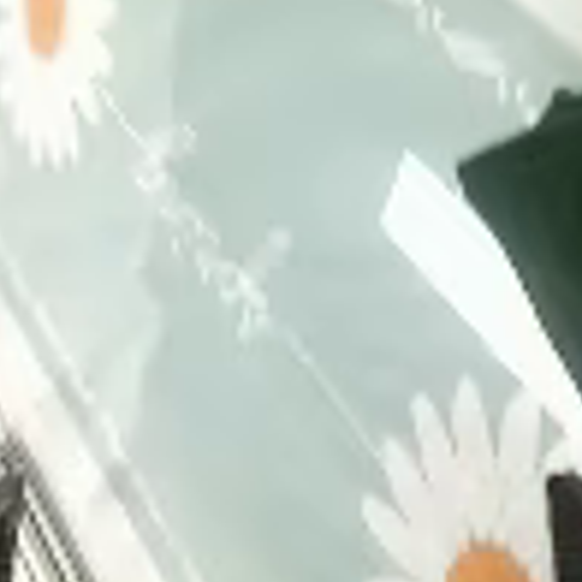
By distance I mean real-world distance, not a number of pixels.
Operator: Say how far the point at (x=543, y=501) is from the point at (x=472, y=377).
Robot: 3.7 centimetres
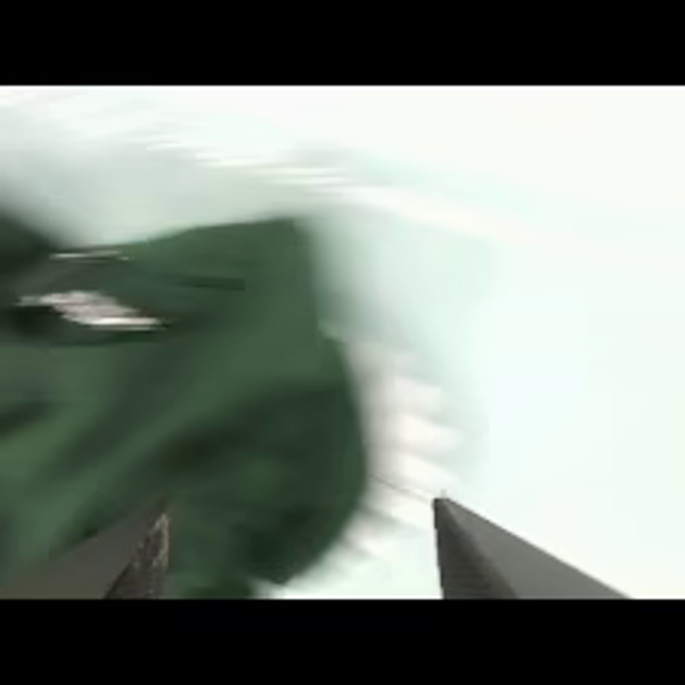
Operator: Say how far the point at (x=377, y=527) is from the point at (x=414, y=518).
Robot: 1.9 centimetres
